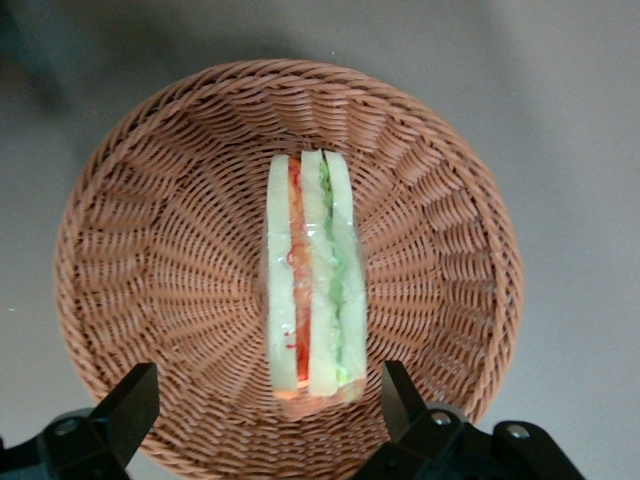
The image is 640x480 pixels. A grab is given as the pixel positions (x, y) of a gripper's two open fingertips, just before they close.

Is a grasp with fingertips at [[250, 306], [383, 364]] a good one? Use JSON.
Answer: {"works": true}

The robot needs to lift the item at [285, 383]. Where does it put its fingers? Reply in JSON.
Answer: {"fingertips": [[232, 292], [405, 325]]}

